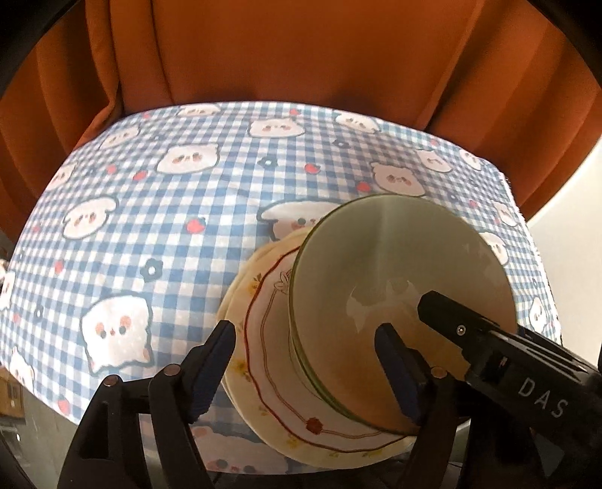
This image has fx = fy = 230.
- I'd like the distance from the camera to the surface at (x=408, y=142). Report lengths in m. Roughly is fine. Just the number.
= 0.42
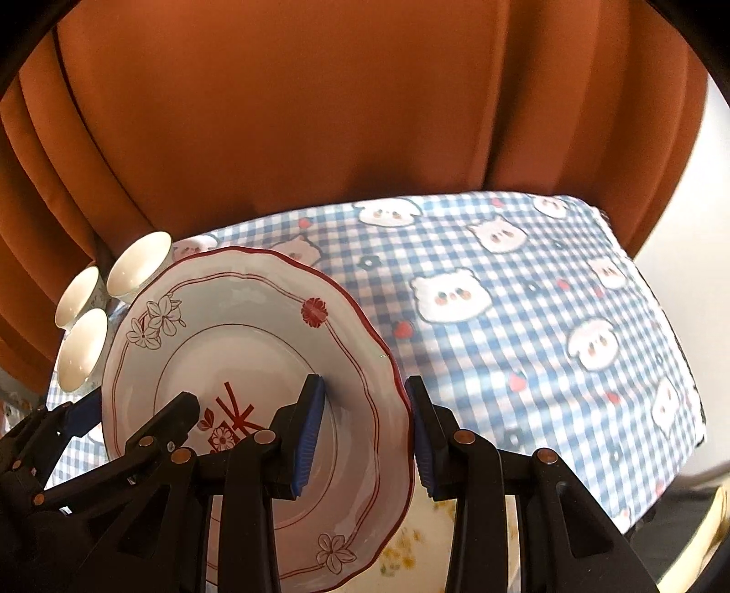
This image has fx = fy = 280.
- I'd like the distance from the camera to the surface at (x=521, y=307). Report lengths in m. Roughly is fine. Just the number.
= 0.32
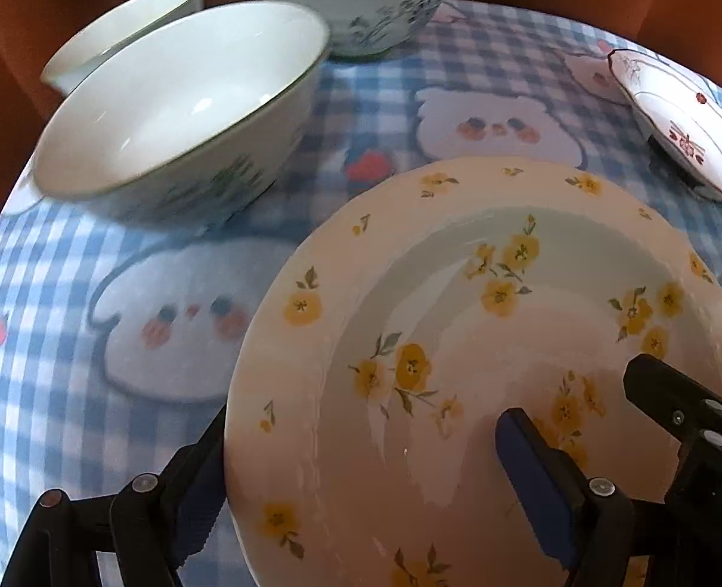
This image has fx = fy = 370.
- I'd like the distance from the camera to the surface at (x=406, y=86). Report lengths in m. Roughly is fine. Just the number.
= 0.20
